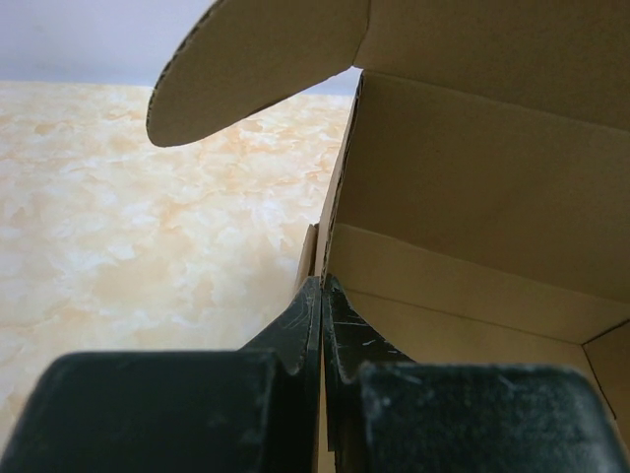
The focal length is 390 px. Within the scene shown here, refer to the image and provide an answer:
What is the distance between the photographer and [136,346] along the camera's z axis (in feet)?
0.806

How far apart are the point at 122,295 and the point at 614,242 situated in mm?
310

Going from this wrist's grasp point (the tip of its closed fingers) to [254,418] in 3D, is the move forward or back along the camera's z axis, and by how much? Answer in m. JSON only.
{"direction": "back", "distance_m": 0.117}

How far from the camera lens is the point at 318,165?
422mm

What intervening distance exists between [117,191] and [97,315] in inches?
4.87

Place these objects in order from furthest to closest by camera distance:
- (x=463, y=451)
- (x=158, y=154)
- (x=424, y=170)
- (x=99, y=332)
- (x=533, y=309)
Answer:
(x=158, y=154), (x=533, y=309), (x=99, y=332), (x=424, y=170), (x=463, y=451)

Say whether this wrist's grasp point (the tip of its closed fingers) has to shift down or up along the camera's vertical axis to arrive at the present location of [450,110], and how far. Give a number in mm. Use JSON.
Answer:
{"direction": "up", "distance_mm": 73}

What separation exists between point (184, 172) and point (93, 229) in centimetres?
9.9

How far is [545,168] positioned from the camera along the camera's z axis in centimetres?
18.1

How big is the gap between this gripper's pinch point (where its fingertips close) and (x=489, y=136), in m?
0.101

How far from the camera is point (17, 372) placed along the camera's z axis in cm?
22.1

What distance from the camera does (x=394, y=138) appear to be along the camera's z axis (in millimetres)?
182

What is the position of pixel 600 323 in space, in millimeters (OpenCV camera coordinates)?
(198, 61, 268)

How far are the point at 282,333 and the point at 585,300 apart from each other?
25.3cm

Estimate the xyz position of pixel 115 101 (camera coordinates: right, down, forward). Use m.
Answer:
(-0.226, -0.149, 0.421)

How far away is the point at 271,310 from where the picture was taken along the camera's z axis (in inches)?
11.25

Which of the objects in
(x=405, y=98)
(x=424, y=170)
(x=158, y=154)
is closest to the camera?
(x=405, y=98)

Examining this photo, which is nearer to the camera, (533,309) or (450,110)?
(450,110)

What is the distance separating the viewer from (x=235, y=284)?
29.5cm

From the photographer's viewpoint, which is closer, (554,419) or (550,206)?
(554,419)

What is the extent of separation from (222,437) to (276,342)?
54mm

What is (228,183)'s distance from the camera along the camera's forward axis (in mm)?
370

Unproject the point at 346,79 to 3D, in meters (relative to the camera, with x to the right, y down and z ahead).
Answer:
(0.039, -0.229, 0.556)

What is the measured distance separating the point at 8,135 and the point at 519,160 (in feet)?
1.379

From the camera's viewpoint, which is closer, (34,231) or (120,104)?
(34,231)

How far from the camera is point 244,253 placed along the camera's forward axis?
1.037 feet

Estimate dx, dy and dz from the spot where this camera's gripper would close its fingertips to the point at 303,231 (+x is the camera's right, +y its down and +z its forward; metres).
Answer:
(-0.016, -0.025, 0.199)
